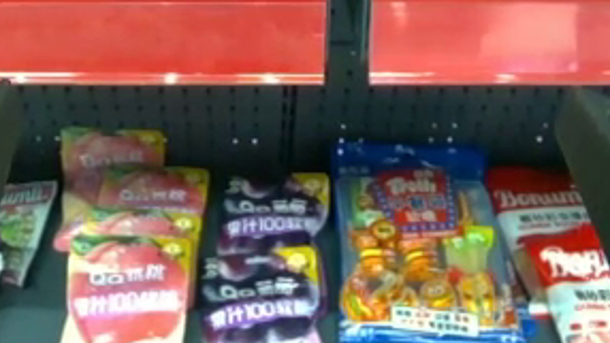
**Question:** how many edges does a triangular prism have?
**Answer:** A triangular prism has nine edges.

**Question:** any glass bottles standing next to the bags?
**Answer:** no, none visible

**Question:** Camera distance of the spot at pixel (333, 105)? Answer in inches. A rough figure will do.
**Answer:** The spot at pixel (333, 105) sits about 29 inches away.

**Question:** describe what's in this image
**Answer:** Bags of candy in pink, purple, blue and red packaging sit in front of a dark perforated back panel, with red strips above them.

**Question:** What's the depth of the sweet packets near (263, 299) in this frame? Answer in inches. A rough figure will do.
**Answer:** The sweet packets near (263, 299) sits about 25 inches away.

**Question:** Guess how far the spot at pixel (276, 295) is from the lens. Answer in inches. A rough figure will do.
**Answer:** Maybe 25 inches.

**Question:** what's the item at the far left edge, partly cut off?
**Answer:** a mostly green packet

